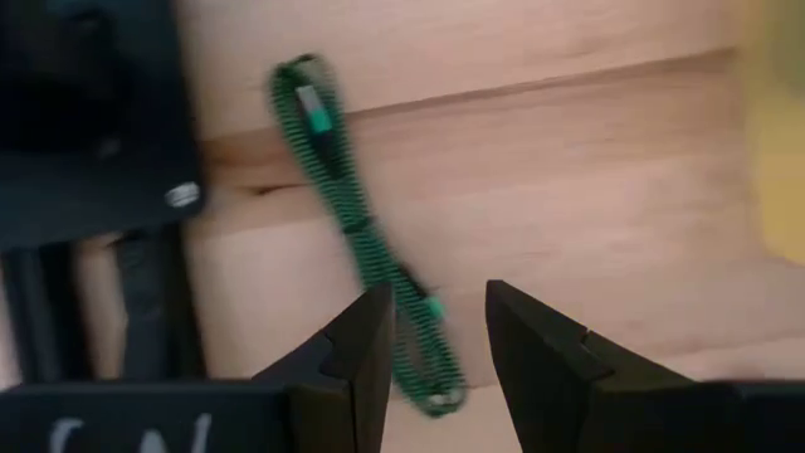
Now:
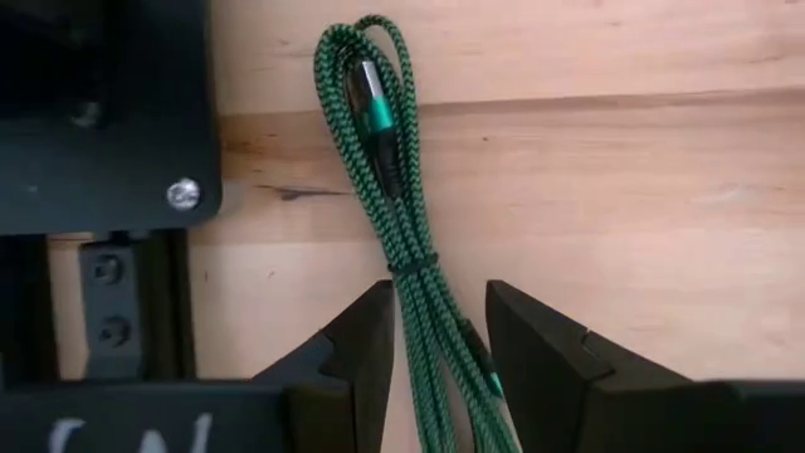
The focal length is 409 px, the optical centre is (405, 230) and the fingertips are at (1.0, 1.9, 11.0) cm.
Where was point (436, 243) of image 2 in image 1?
[372, 208]
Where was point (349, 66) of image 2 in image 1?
[293, 91]
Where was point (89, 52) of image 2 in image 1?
[107, 101]
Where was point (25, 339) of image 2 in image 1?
[71, 321]
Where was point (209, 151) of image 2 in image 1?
[193, 162]
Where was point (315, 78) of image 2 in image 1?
[268, 102]
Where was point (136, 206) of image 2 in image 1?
[142, 210]
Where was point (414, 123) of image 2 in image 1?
[345, 126]
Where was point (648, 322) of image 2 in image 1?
[539, 248]
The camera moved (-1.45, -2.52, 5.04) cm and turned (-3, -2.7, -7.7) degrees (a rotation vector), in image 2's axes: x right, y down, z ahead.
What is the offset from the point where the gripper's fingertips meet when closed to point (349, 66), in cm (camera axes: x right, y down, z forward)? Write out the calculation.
Same point in image 1: (293, 91)
Lens distortion: small, but the point shifts too little to triangulate reliably
Depth ≈ 13.3 cm
Right of the camera = (x - centre x) × depth / focal length = (349 - 405) × 13.3 / 409 = -1.8 cm
Down from the camera = (y - centre y) × depth / focal length = (66 - 230) × 13.3 / 409 = -5.3 cm
From the fingertips = (right, down, depth) - fingertips = (-1.8, -5.3, 13.3) - (1.0, 1.9, 11.0) = (-2.8, -7.2, 2.3) cm
If I closed now, would that point be between the fingertips? no
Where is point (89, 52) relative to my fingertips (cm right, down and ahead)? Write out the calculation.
Same point in image 1: (107, 101)
Lens distortion: small
With the camera's turn undone = (107, 101) rotated by (3, 2.7, 7.7) degrees = (151, 44)
Disparity in x = 151 - 89 = 62 px
Pixels from centre = 151 - 405 = -254 px
Depth = (focal length × move right - pixels from centre × move ahead) / disparity = (409 × (-1.45) - (-254) × 5.04) / 62 = (-593.05 - (-1280.16)) / 62 = 687.11 / 62 = 11.1 cm
Right of the camera = (x - centre x) × depth / focal length = (89 - 405) × 11.1 / 409 = -8.6 cm
Down from the camera = (y - centre y) × depth / focal length = (52 - 230) × 11.1 / 409 = -4.8 cm
From the fingertips = (right, down, depth) - fingertips = (-8.6, -4.8, 11.1) - (1.0, 1.9, 11.0) = (-9.6, -6.7, 0.1) cm
If I closed now, would that point be between the fingertips? no
